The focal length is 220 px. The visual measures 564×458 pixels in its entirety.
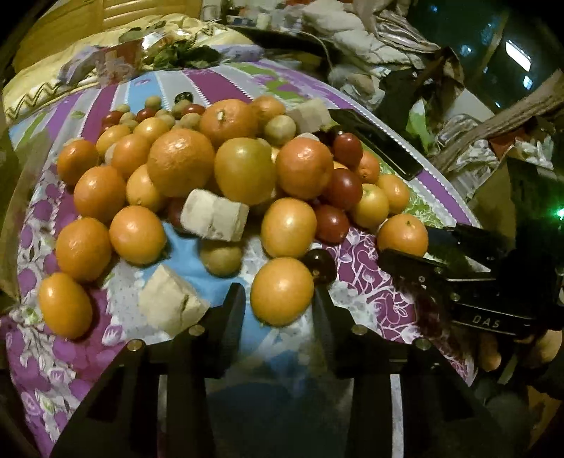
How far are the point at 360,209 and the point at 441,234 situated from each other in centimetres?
8.9

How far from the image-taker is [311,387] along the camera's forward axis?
0.091 metres

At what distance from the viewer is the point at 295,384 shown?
9.1 centimetres

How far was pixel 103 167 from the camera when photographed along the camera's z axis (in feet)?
0.344

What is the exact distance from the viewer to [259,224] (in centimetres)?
15.2

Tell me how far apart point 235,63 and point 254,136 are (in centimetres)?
46.2

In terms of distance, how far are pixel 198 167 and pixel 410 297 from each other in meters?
0.169

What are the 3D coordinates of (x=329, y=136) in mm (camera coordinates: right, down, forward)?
(42, -87, 174)

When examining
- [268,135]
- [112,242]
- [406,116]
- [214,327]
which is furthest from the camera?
[406,116]

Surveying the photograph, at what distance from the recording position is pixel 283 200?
0.438ft

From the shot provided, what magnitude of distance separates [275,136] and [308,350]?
15.0 cm

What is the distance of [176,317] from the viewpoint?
0.081 metres

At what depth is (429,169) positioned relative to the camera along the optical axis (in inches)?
10.85

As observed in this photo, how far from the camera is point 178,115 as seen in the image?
20.4 centimetres

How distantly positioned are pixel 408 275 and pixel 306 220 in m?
0.085

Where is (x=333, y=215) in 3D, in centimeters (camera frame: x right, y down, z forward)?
(3.6, -1.4, 14.6)

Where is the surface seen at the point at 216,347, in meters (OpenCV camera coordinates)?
(-0.024, 0.041, 0.070)

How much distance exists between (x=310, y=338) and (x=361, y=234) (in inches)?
3.83

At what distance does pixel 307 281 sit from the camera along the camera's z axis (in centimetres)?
11.1

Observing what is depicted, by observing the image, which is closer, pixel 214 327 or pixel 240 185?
pixel 214 327

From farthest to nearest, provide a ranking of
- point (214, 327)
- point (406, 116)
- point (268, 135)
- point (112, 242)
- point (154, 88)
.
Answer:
point (406, 116)
point (154, 88)
point (268, 135)
point (112, 242)
point (214, 327)

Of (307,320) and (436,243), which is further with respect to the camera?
(436,243)

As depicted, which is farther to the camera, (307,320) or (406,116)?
(406,116)
